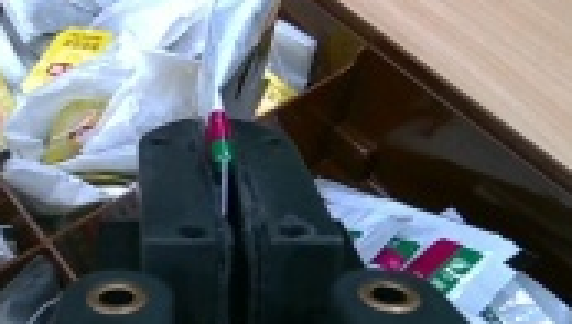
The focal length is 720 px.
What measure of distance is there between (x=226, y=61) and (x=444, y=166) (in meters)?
0.154

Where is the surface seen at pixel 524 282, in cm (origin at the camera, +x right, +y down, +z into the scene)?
(6.5, 3.4, 22.1)

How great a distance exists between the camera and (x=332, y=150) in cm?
27.3

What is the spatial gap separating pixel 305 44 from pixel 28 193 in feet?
0.372

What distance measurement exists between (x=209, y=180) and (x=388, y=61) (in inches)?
6.38

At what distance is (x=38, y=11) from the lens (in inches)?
9.99

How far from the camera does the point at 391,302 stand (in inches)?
2.94

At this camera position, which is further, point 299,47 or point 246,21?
point 299,47

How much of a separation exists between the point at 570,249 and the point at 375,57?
0.266 ft

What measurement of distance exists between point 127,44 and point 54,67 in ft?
0.100

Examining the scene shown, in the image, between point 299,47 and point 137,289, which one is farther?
point 299,47

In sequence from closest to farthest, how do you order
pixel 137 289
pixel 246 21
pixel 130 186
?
pixel 137 289, pixel 246 21, pixel 130 186

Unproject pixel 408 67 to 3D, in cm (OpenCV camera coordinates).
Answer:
(3.8, -3.0, 24.0)

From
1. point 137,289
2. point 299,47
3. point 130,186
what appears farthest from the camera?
point 299,47

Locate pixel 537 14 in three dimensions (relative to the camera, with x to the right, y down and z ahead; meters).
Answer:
(0.117, -0.071, 0.367)

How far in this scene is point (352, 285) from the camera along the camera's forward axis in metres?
0.075

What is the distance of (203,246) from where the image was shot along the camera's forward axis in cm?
7.6

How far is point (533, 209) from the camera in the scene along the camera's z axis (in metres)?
0.232

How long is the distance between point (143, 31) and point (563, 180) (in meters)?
0.137

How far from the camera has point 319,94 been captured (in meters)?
0.244

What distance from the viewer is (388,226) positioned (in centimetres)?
21.6

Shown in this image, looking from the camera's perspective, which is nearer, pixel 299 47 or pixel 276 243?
pixel 276 243

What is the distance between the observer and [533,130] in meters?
0.319
